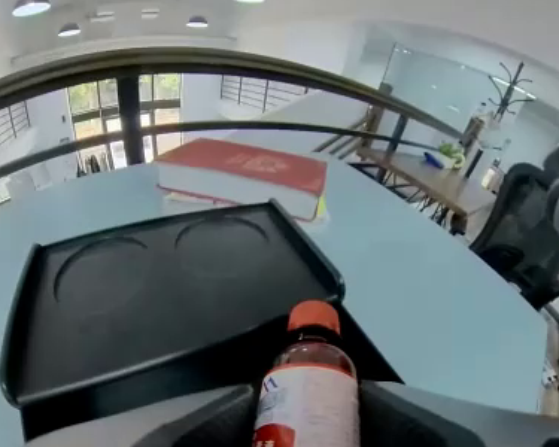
Between the bottle near [313, 367] and the spot at [248, 125], the one more in the foreground is the bottle near [313, 367].
Relative to the camera, the spot at [497, 292] sits at a depth of 29.4 cm.
The segment joining the bottle near [313, 367] and the spot at [497, 292] has a length of 45.3 cm.
In camera coordinates, the spot at [462, 379] has a depth of 15.6 cm.
The estimated distance from the spot at [462, 379] to the spot at [112, 374] is 31.5 cm.
Between the spot at [439, 257] and the spot at [206, 225], the one that lies farther from the camera is the spot at [439, 257].
